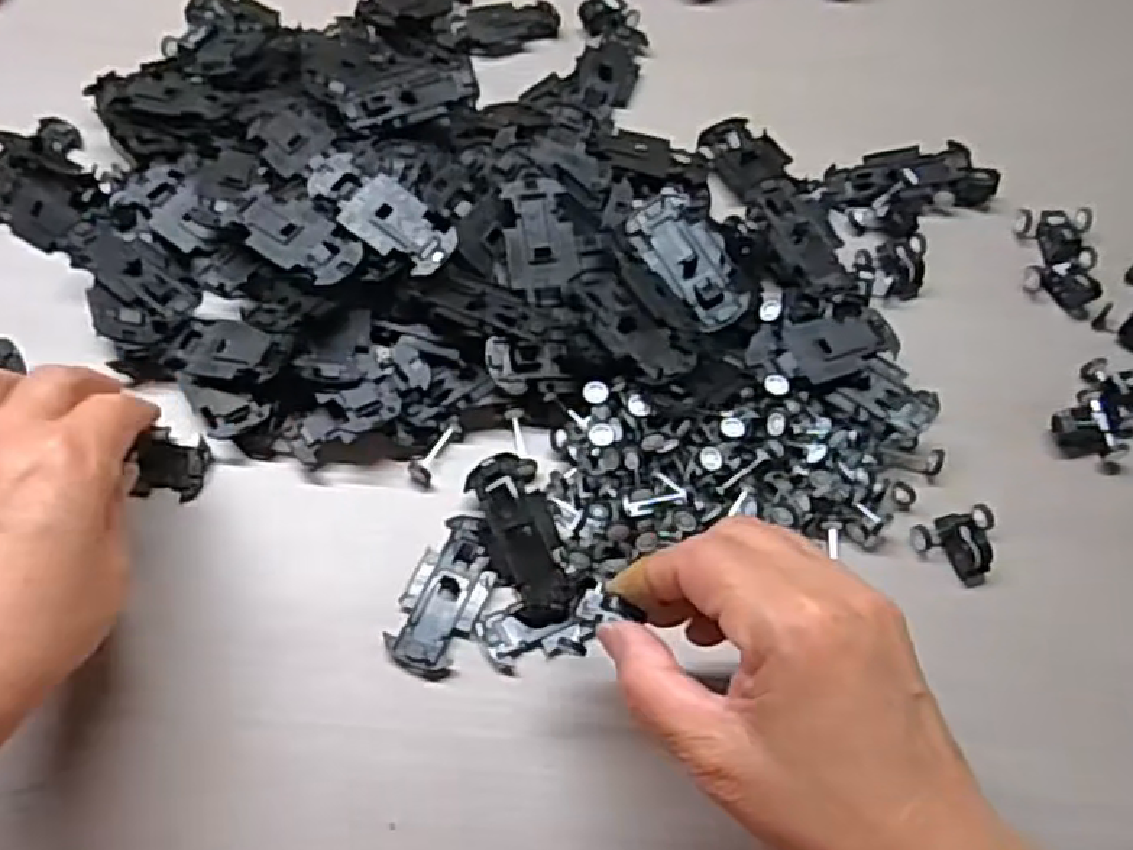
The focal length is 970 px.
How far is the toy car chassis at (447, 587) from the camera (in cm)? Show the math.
Opposite edges: (477, 519), (396, 667)
True size ≈ 6.5 cm
Apparent size = √((477 − 396)² + (667 − 519)²) = 169 px
Depth = focal length × true size / apparent size = 970 × 6.5 / 169 = 37.3 cm
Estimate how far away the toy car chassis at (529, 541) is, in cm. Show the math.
Opposite edges: (491, 456), (555, 623)
True size ≈ 7.0 cm
Apparent size = √((555 − 491)² + (623 − 456)²) = 179 px
Depth = focal length × true size / apparent size = 970 × 7.0 / 179 = 37.9 cm
